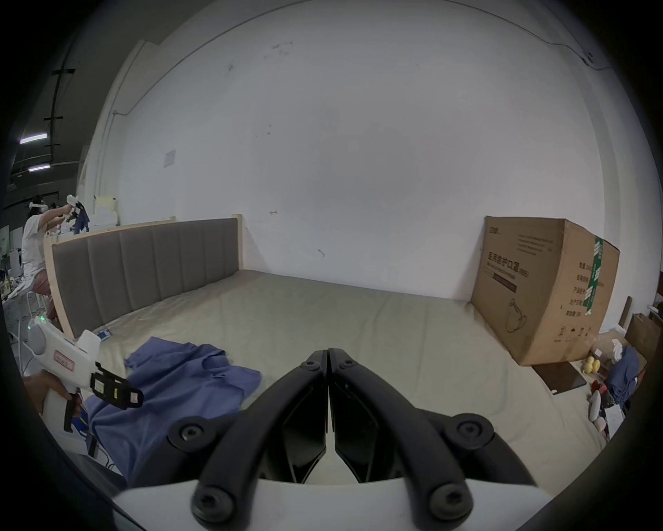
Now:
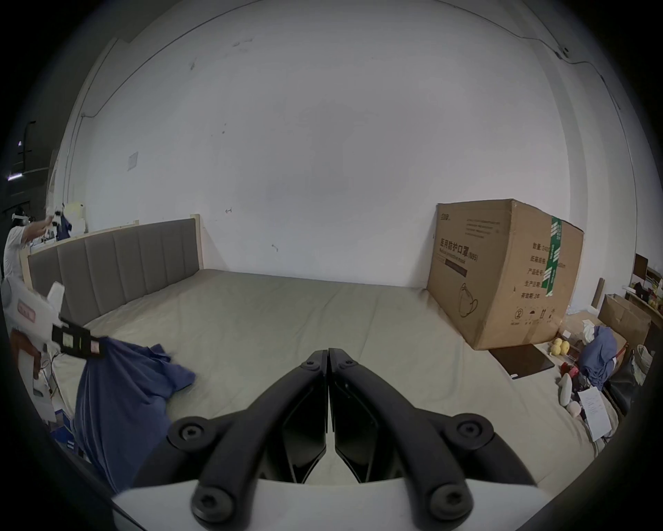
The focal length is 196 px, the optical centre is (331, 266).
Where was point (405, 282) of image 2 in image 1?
[450, 294]
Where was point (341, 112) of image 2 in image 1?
[391, 118]
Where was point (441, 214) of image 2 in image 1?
[490, 227]
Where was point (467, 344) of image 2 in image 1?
[513, 360]
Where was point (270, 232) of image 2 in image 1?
[317, 236]
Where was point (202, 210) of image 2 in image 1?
[244, 210]
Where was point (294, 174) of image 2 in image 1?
[344, 178]
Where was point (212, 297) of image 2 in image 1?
[257, 300]
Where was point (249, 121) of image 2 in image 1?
[295, 122]
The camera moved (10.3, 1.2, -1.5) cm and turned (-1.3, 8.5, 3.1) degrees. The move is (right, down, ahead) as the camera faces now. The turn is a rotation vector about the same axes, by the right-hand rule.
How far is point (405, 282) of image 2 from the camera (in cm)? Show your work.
Match in image 1: (450, 294)
Lens distortion: too large to triangulate
Depth ≈ 110.1 cm
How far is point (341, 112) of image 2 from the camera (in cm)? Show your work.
Match in image 1: (391, 118)
Lens distortion: too large to triangulate
Depth ≈ 88.7 cm
